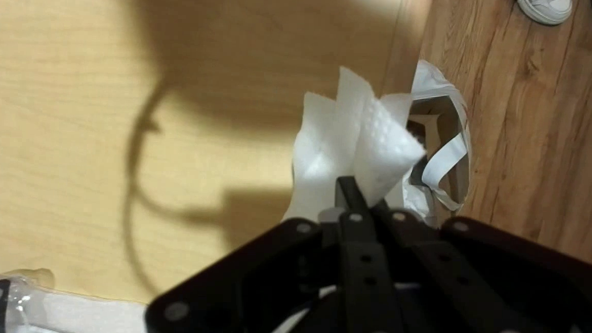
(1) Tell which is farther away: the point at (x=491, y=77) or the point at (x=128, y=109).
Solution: point at (x=491, y=77)
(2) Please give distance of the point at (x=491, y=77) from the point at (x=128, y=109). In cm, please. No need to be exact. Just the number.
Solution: 102
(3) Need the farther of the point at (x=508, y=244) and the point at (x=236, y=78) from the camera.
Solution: point at (x=236, y=78)
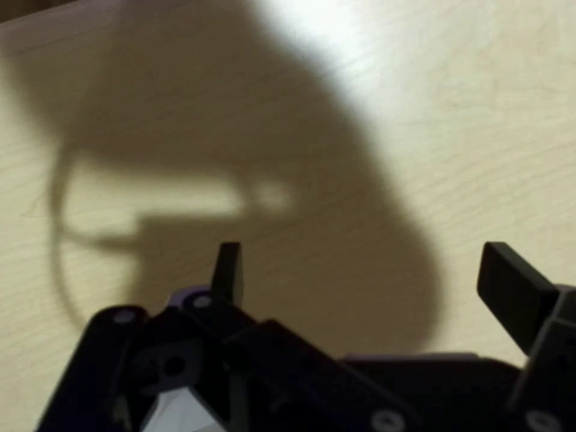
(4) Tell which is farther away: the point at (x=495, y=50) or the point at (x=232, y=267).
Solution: point at (x=495, y=50)
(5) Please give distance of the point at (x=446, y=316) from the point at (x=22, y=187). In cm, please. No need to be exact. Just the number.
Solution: 33
